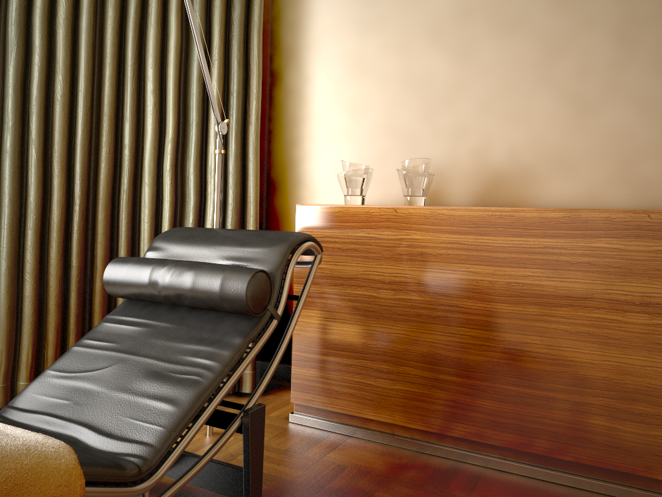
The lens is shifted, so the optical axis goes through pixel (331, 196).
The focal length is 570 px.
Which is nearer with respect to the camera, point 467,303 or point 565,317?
point 565,317

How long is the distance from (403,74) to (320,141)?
1.70 ft

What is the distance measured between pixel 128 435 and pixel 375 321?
1073mm

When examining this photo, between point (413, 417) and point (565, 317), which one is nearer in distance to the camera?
point (565, 317)

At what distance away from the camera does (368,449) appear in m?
2.10

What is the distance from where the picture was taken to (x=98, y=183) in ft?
8.47

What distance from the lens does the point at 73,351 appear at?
5.43 feet

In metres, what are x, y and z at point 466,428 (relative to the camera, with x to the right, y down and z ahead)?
(0.47, 0.81, 2.00)

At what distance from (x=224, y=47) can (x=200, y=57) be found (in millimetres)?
639

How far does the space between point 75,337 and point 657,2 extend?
9.00 feet

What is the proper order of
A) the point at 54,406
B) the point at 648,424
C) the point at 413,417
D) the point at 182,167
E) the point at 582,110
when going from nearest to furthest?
the point at 54,406, the point at 648,424, the point at 413,417, the point at 582,110, the point at 182,167

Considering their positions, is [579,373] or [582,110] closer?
[579,373]

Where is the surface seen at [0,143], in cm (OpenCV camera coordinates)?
(-143, -23, 246)

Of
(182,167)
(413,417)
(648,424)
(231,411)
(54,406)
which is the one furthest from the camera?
(182,167)

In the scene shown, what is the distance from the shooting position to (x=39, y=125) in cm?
245

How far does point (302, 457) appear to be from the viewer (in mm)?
2009

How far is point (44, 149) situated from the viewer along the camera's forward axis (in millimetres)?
2497

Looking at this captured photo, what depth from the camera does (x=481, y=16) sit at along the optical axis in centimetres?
247

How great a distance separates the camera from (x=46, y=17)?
8.14ft

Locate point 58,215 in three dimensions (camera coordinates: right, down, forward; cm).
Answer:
(-118, 8, 248)

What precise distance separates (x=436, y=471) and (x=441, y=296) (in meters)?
0.59

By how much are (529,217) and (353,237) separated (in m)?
0.66

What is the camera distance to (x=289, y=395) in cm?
269
